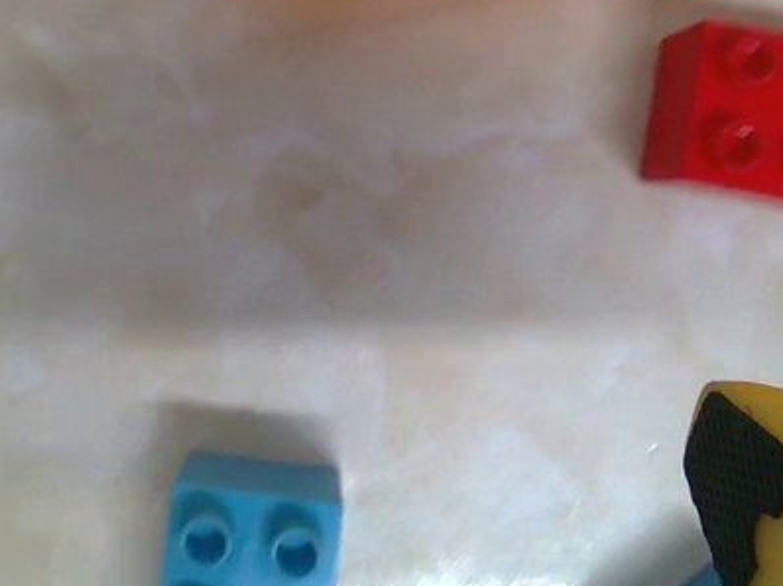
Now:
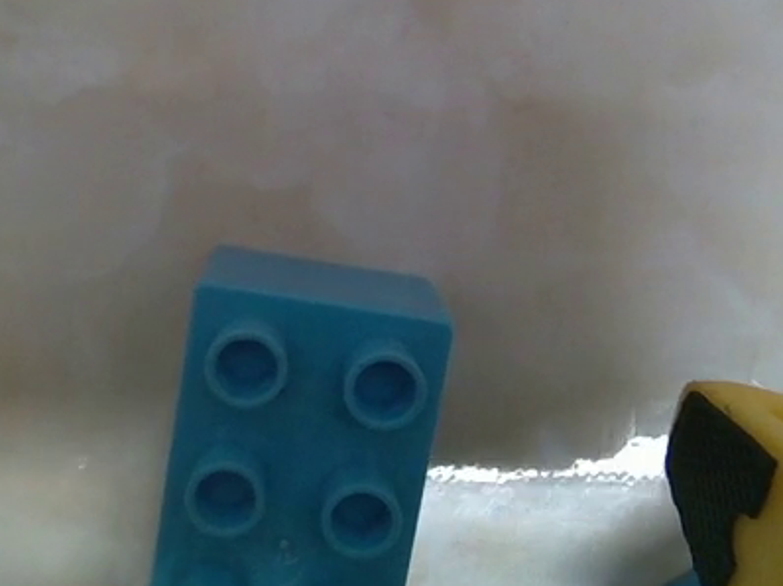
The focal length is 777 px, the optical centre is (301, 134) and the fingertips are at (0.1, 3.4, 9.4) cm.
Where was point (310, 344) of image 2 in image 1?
[249, 521]
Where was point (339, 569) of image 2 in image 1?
out of view
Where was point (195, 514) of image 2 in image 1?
out of view
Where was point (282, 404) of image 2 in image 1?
[231, 563]
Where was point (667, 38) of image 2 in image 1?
[490, 292]
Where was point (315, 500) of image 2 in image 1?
out of view
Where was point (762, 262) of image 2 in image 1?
[571, 446]
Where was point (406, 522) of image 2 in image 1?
out of view
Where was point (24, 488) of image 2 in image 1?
out of view
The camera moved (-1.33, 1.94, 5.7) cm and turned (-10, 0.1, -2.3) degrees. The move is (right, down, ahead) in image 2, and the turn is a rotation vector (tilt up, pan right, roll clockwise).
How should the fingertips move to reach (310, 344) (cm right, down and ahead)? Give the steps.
Match in image 1: (249, 521)
Lens distortion: small
Without the rotation = (249, 521) rotated by (10, -0.1, 2.3) degrees = (239, 362)
Parallax in x = 239 - 310 = -71 px
Pixels from centre = 239 - 301 = -62 px
Depth = (focal length × move right - pixels from centre × move ahead) / parallax = (777 × (-1.33) - (-62) × 5.7) / (-71) = (-1033.41 - (-353.4)) / (-71) = -680.01 / (-71) = 9.6 cm
Right of the camera = (x - centre x) × depth / focal length = (310 - 301) × 9.6 / 777 = 0.1 cm
Down from the camera = (y - centre y) × depth / focal length = (344 - 134) × 9.6 / 777 = 2.6 cm
From the fingertips = (right, down, depth) - fingertips = (0.1, 2.6, 9.6) - (0.1, 3.4, 9.4) = (0.0, -0.8, 0.2) cm
If I closed now, would that point be between the fingertips? maybe
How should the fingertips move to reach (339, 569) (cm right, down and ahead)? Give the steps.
Match in image 1: out of view, so can't triangulate
Depth by eye ≈ 9.5 cm
Right of the camera = (x - centre x) × depth / focal length = (339 - 301) × 9.5 / 777 = 0.5 cm
Down from the camera = (y - centre y) × depth / focal length = (569 - 134) × 9.5 / 777 = 5.3 cm
From the fingertips = (right, down, depth) - fingertips = (0.5, 5.3, 9.5) - (0.1, 3.4, 9.4) = (0.4, 1.9, 0.1) cm
If I closed now, would that point be between the fingertips? no
